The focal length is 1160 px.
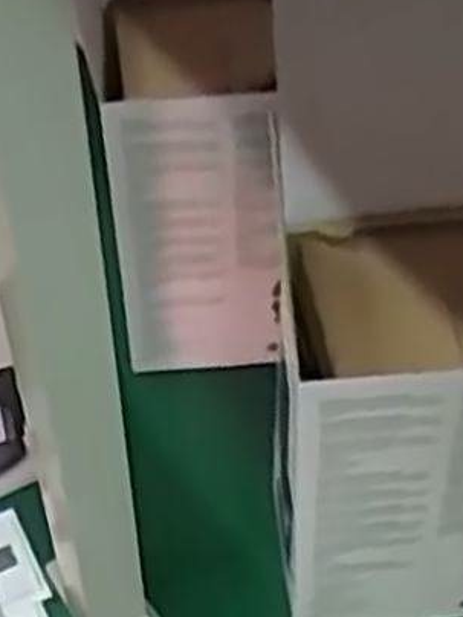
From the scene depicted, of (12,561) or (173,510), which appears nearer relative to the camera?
(12,561)

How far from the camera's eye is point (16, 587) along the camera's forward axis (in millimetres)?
707

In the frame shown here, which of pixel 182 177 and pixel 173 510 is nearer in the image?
pixel 182 177

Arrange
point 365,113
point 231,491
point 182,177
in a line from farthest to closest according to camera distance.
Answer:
1. point 231,491
2. point 182,177
3. point 365,113

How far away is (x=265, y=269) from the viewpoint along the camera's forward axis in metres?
0.793

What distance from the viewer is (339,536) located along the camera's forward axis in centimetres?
62.5

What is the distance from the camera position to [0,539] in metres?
0.739

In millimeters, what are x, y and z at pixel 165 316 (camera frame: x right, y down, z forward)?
(-46, 6, 812)

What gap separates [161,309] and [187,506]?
6.36 inches

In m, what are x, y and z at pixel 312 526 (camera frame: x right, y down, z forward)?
(0.043, 0.116, 0.617)

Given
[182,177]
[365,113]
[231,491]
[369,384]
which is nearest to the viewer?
[369,384]

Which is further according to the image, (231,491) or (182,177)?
(231,491)

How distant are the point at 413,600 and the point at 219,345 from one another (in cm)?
24.5

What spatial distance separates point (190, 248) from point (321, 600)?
24.7 cm

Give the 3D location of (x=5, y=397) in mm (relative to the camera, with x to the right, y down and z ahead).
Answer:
(-138, 54, 701)

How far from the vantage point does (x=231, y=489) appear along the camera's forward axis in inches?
34.01

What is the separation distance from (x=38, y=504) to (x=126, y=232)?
0.189 m

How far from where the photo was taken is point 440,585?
671 millimetres

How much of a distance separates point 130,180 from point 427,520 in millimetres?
276

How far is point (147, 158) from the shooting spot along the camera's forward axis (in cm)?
71.5

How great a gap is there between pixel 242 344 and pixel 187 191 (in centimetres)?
14.6

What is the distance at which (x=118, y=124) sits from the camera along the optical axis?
0.700 meters

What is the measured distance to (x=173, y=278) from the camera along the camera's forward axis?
2.588 ft
